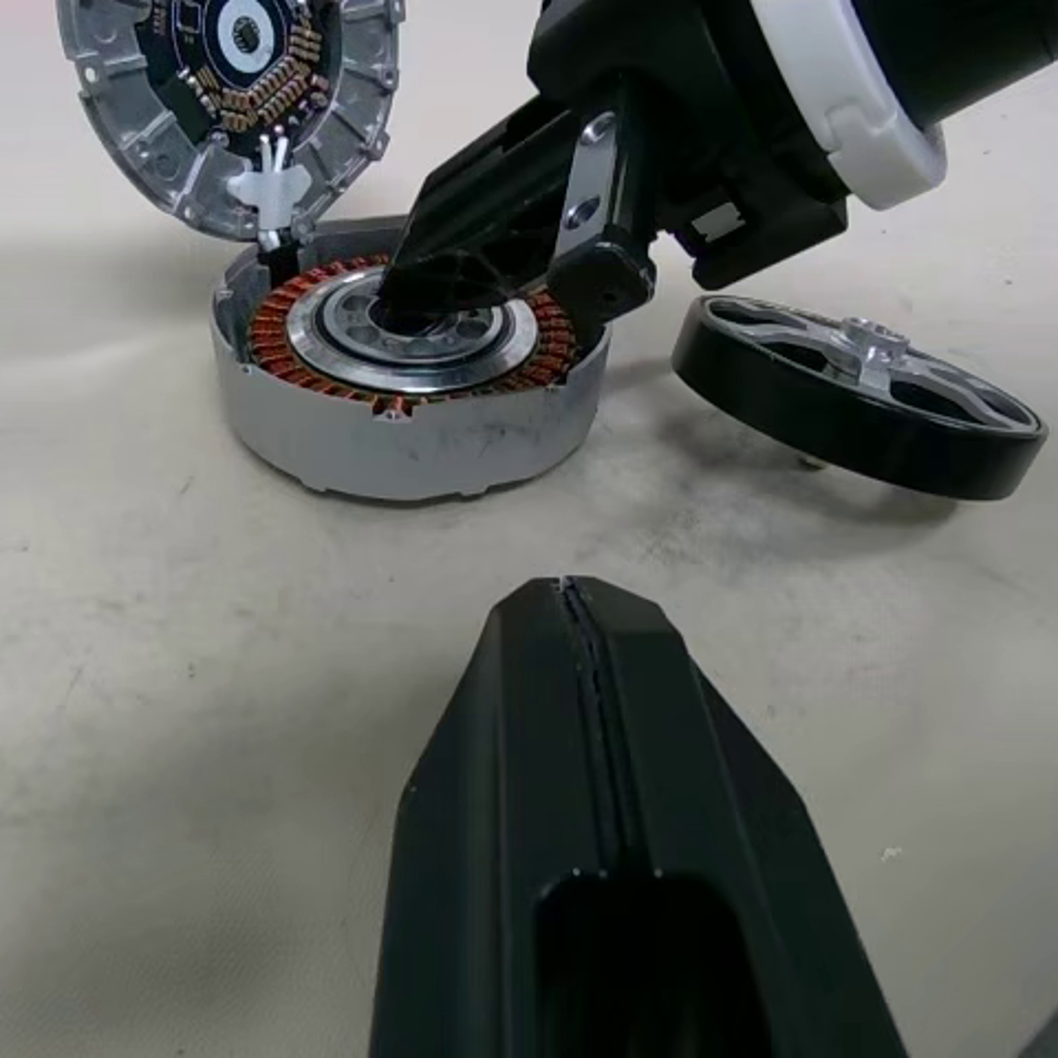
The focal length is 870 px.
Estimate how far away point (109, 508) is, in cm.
18.5
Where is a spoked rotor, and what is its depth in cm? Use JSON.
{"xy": [858, 402], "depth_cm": 16.6}
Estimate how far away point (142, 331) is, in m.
0.239
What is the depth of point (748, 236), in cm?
15.6
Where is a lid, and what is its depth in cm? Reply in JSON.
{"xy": [236, 91], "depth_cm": 20.5}
